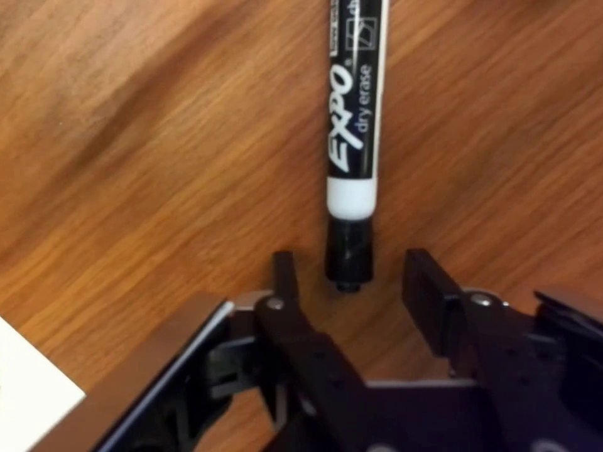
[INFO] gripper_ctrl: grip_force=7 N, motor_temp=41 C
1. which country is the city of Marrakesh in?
Marrakesh is in Morocco.
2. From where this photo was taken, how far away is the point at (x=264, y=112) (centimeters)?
Roughly 16.5 cm.
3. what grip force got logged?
7 N
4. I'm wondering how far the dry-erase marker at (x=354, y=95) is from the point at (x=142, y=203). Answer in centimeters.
Around 8.8 cm, point to point.
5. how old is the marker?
I can't tell its age from a photo.
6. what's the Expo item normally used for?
writing on whiteboards
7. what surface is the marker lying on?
a brown wood-grain surface
